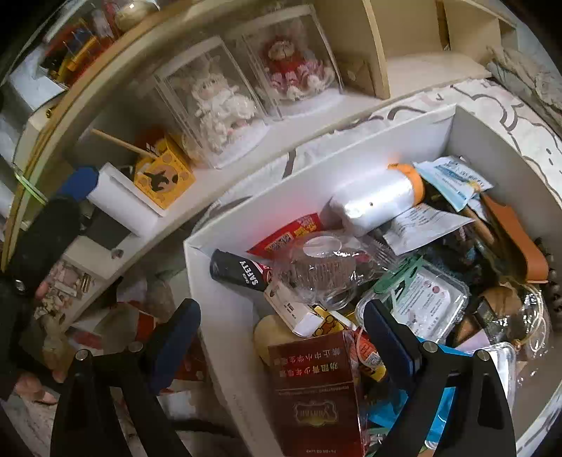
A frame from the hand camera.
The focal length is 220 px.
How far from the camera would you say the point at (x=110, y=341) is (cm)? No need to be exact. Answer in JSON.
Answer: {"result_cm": 33}
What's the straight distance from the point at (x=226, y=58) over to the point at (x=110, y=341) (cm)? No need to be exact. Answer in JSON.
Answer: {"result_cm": 61}
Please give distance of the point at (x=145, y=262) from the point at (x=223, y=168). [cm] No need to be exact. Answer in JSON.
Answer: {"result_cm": 38}
